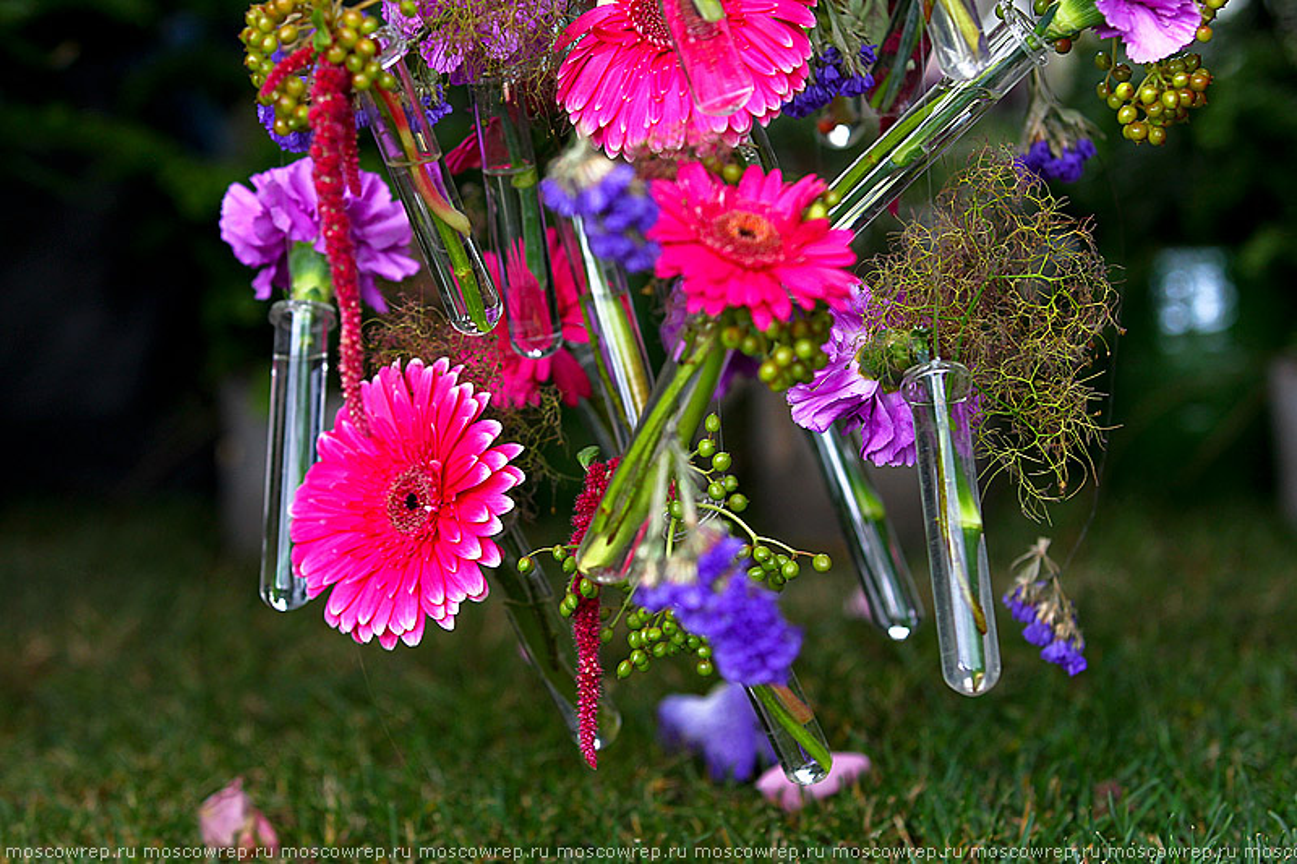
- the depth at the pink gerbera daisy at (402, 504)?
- 23.2 inches
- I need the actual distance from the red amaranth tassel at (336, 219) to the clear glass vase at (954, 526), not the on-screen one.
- 8.7 inches
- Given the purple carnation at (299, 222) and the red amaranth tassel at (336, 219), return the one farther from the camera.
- the purple carnation
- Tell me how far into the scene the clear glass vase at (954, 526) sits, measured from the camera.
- 22.7 inches
